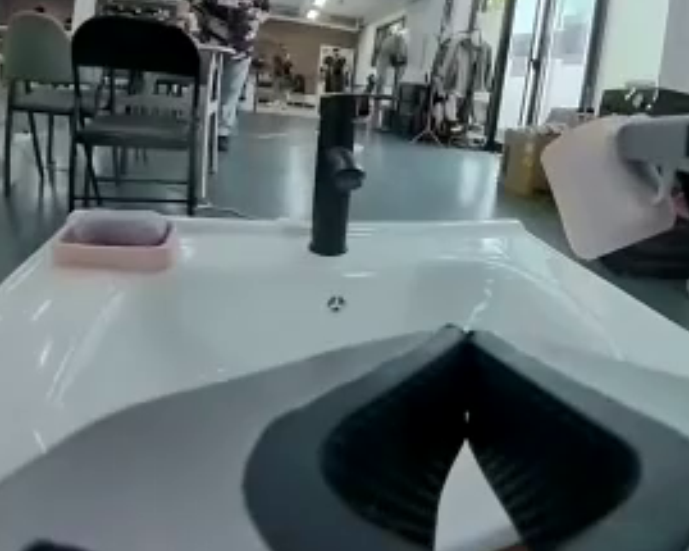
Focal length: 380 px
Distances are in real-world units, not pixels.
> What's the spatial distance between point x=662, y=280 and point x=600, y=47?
2.30m
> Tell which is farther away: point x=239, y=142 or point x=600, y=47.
point x=239, y=142
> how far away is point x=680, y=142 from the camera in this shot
0.15m
